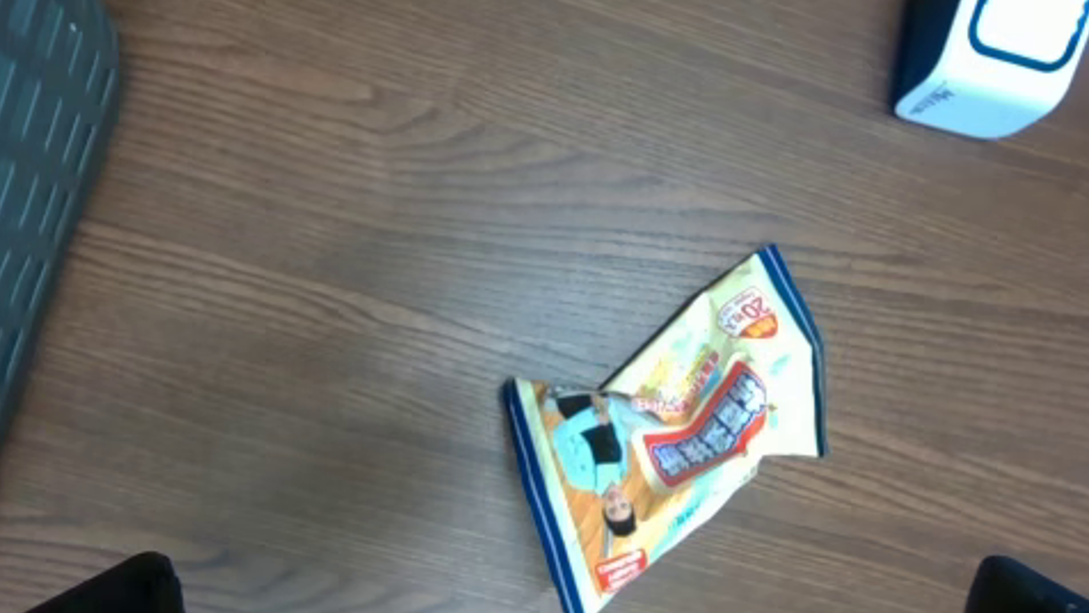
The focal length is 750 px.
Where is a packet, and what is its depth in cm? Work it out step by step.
Position in the image: (641, 449)
Edge pixels: (532, 509), (823, 356)
Size in the image = √((823 - 532)² + (509 - 356)²) = 329 px
Real size ≈ 19.7 cm
Distance = focal length · real size / size in the image = 750 · 19.7 / 329 = 44.9 cm
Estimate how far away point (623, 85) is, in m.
0.471
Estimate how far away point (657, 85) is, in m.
0.475
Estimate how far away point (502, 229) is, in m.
0.455
